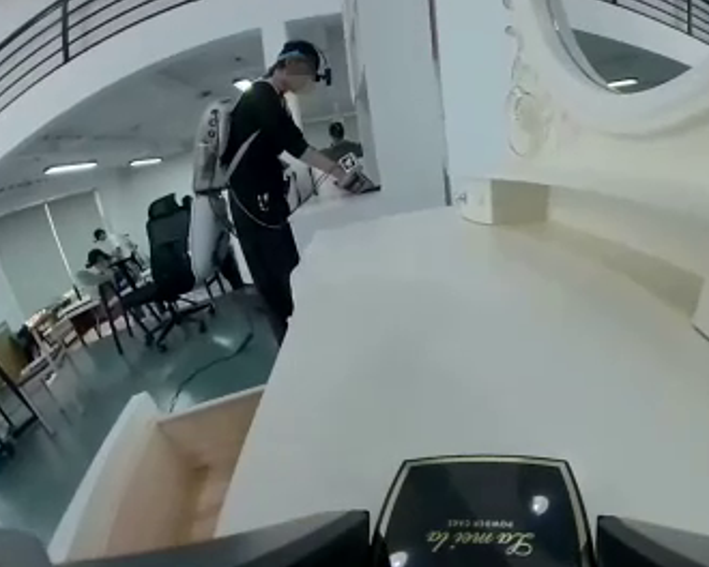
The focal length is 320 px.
**distance from camera to pixel (377, 454) (m)? Answer in JSON.**
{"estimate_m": 0.158}

**Straight-line distance, pixel (531, 308) to the black square compact at (482, 544) (m)? Answer in JSON.**
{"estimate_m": 0.216}

**Would you say pixel (413, 222) lies more than 0.3 meters from where the camera is? Answer in JSON.**
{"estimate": true}

**What distance is the black square compact at (482, 544) from the camera at (m)? Answer in JSON.**
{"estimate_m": 0.074}

**Let me know the depth of pixel (688, 563). Give it in m. Answer in JSON.**
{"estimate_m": 0.026}

